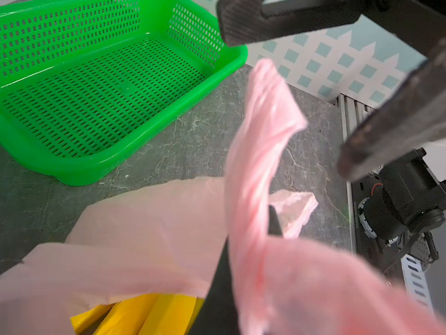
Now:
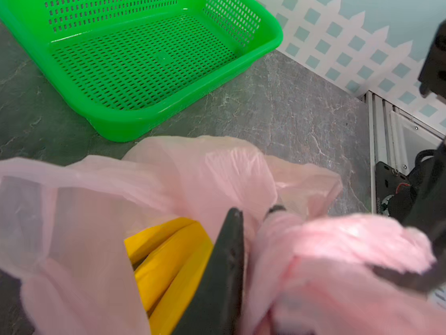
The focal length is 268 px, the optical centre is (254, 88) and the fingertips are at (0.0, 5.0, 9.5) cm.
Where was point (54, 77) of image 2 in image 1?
out of view
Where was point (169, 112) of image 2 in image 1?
[135, 146]
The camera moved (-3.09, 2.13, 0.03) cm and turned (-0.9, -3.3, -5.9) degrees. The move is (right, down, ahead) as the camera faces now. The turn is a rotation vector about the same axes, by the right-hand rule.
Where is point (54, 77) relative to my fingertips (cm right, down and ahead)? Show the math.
Same point in image 1: out of view, so can't triangulate
Depth by eye ≈ 26.7 cm
Right of the camera ≈ -19.9 cm
Down from the camera ≈ -0.9 cm
Offset = (right, down, depth) − fingertips = (-19.9, -0.9, 26.7) − (0.0, 5.0, 9.5) = (-19.9, -5.9, 17.2) cm
Between the fingers? no
